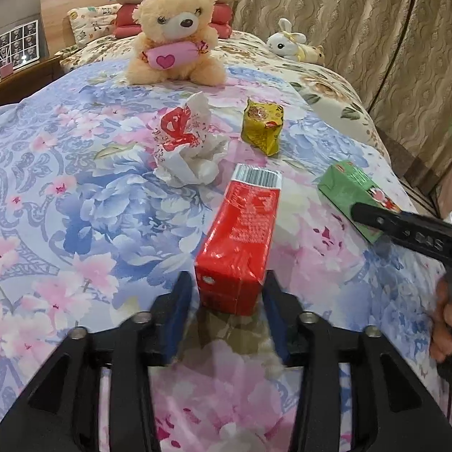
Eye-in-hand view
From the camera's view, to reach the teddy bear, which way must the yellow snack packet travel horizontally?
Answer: left
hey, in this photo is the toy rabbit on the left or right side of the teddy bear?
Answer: right
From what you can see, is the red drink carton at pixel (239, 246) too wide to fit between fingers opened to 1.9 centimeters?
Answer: yes
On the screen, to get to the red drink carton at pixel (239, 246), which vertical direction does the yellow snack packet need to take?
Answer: down
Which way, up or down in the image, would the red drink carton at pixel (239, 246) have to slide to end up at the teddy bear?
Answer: up
